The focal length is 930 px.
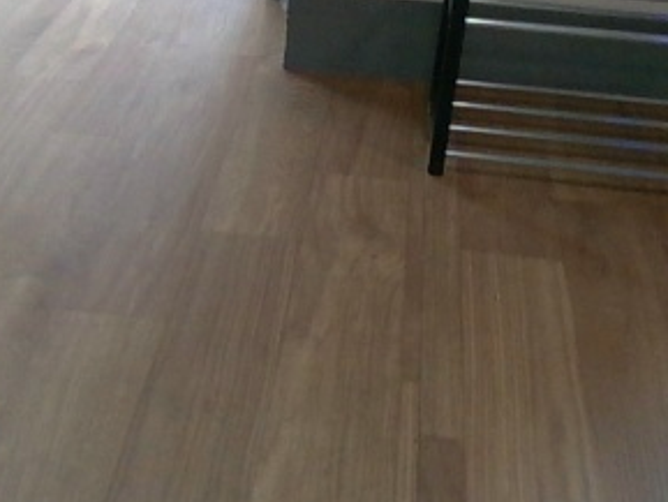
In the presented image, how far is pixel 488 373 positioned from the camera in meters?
0.815

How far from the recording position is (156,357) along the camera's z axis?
2.650 feet

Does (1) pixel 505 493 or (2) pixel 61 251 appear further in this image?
(2) pixel 61 251

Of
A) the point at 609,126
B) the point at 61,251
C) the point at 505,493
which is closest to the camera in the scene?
the point at 505,493

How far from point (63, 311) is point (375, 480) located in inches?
12.73

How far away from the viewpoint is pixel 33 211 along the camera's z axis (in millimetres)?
956

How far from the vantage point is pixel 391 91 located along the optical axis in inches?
47.56

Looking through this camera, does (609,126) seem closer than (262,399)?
No

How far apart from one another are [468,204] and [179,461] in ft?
1.443

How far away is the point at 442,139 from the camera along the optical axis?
104.9 cm

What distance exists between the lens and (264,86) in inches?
47.38

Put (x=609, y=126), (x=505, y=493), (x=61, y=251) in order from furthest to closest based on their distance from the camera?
(x=609, y=126), (x=61, y=251), (x=505, y=493)

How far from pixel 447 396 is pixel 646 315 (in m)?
0.222

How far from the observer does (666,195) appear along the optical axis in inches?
40.99

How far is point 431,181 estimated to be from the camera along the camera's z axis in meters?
1.038

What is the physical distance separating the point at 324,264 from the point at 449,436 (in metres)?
0.224

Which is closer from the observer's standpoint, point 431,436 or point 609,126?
point 431,436

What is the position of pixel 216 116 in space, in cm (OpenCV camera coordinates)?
(-14.7, -16.7, 113.6)

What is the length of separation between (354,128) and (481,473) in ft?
1.666

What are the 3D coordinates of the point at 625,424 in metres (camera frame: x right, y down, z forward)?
(0.234, 0.138, 0.784)

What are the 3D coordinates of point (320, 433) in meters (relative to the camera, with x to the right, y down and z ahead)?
(-0.012, 0.144, 0.758)

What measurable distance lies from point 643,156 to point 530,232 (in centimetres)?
22.8

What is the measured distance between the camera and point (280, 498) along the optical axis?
27.94 inches
